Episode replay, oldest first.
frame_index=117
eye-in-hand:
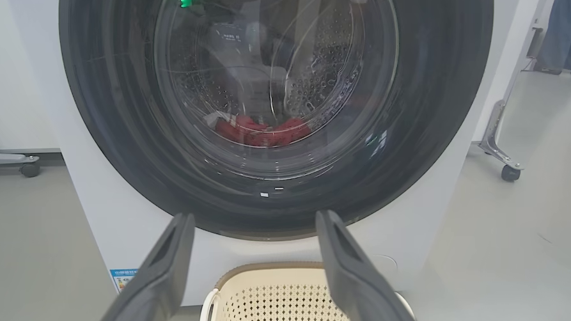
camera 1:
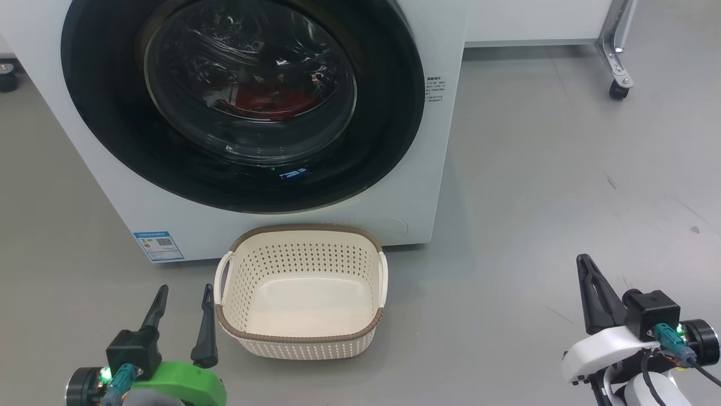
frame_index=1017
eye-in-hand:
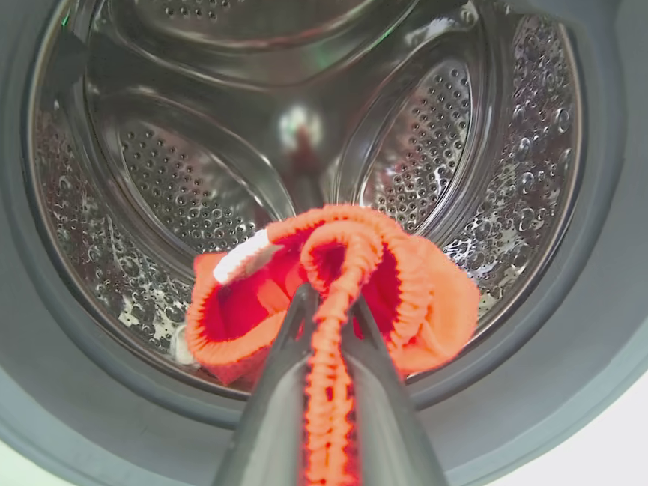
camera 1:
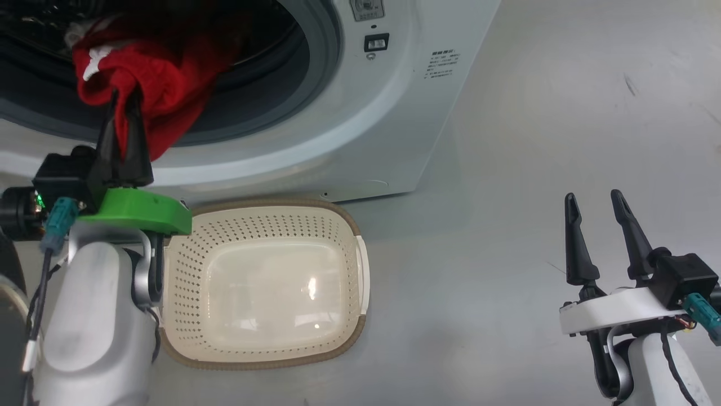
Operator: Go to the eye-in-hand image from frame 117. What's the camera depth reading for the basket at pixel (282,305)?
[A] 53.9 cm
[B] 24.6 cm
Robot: [A] 53.9 cm
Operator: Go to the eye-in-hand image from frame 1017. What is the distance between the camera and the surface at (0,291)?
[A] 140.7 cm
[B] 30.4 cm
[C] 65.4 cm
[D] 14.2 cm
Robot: [D] 14.2 cm
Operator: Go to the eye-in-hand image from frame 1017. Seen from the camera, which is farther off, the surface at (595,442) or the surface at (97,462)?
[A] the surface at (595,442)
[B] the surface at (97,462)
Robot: [A] the surface at (595,442)
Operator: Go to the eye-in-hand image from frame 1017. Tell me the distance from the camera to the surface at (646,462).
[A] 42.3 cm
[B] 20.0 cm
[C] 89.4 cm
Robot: [B] 20.0 cm
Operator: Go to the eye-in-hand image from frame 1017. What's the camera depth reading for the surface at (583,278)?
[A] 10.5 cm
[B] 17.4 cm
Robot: [B] 17.4 cm
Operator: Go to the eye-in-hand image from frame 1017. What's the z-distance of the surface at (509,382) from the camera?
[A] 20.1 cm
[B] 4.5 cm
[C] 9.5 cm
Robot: [A] 20.1 cm
